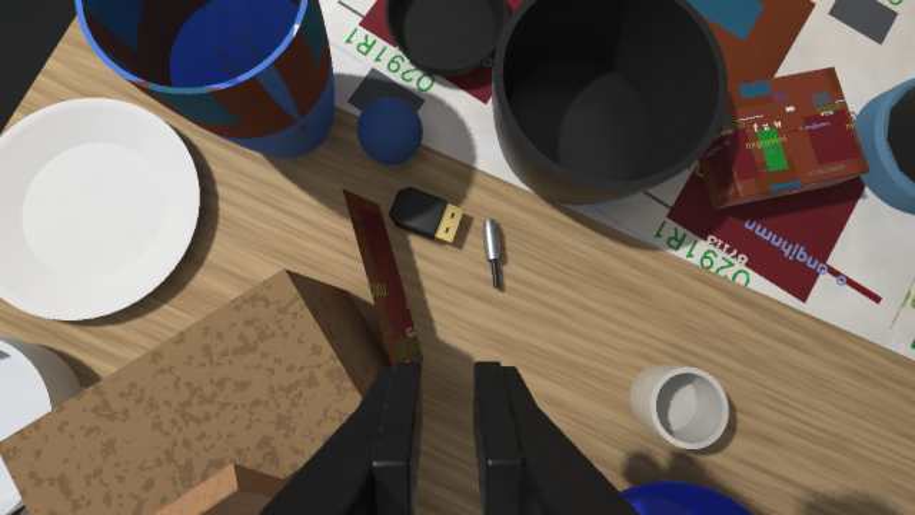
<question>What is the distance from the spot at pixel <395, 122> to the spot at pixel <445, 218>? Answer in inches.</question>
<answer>2.5</answer>
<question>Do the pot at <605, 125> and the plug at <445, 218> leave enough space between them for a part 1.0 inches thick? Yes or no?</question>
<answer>Yes</answer>
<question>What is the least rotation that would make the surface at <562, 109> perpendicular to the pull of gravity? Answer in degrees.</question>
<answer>0</answer>
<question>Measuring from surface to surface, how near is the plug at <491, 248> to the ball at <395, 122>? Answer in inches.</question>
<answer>2.3</answer>
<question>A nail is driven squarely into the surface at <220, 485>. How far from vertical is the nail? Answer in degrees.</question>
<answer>32</answer>
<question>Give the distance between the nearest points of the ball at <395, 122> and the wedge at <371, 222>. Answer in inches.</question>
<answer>0.9</answer>
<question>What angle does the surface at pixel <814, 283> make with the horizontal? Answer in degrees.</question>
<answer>0</answer>
